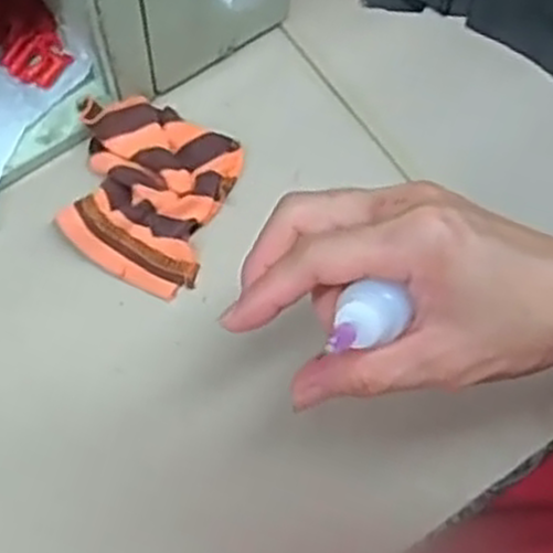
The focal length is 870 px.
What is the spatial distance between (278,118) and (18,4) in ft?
0.48

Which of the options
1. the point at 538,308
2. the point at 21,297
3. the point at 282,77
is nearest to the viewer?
the point at 538,308

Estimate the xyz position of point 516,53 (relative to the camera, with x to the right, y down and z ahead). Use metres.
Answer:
(0.127, -0.119, 0.467)

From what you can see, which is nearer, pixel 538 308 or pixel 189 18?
pixel 538 308

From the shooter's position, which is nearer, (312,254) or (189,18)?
(312,254)

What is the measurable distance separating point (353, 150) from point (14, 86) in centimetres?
17.5

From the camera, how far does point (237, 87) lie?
1.457 feet

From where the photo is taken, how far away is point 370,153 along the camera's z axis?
44.8 cm

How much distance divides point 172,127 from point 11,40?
93 mm

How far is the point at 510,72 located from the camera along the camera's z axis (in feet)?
1.55

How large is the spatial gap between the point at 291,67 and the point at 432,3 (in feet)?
0.28

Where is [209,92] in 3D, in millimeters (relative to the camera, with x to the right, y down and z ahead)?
(-35, -95, 442)

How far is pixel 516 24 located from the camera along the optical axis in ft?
1.53

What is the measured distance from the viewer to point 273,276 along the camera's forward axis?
31.7 cm

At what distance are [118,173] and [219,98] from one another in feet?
0.22

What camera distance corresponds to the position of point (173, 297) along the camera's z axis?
1.348ft

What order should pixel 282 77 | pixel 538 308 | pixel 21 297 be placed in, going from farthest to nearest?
pixel 282 77, pixel 21 297, pixel 538 308

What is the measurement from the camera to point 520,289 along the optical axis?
0.30 meters

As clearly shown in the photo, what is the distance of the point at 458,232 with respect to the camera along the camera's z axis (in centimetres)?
29.9

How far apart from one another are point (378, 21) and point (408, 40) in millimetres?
20

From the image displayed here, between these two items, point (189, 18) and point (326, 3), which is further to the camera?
point (326, 3)

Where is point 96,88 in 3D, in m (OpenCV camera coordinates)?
(-0.090, -0.095, 0.427)

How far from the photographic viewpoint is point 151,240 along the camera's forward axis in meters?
0.41
